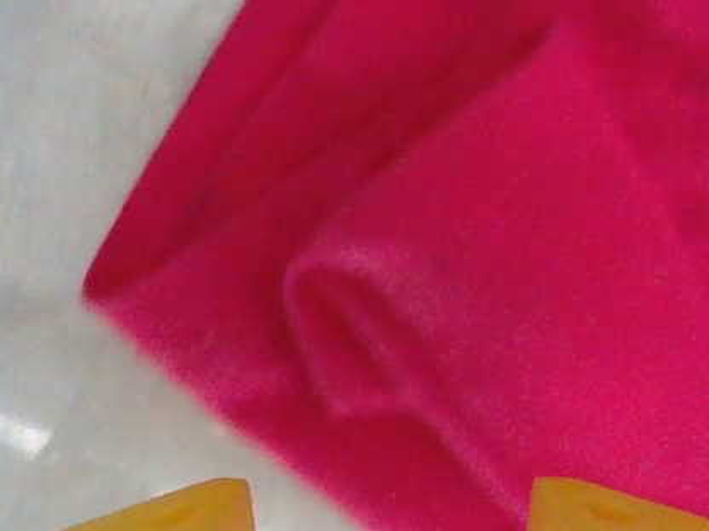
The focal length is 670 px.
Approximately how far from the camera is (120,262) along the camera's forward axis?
4.58 inches

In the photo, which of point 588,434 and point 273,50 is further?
point 588,434

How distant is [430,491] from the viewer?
0.133 meters

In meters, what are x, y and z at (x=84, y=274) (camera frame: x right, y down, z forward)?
(-0.047, 0.002, 0.118)

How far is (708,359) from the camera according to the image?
13.5 centimetres

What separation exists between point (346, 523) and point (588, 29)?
0.349 feet

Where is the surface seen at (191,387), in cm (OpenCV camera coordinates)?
(-2.9, 2.2, 12.2)

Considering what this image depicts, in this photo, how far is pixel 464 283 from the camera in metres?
0.124

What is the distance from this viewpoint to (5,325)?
0.119 m

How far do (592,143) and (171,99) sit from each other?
0.246ft

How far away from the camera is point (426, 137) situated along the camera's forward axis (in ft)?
0.385

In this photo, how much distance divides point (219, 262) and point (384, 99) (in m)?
0.041

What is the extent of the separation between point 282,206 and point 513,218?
42mm

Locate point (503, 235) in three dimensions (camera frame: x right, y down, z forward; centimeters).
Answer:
(2.8, -0.6, 12.3)

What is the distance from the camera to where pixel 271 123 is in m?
0.113

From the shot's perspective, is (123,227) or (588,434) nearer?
(123,227)

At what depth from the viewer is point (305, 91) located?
0.113 m

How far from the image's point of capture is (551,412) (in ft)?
0.436

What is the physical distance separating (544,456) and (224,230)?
7.8cm
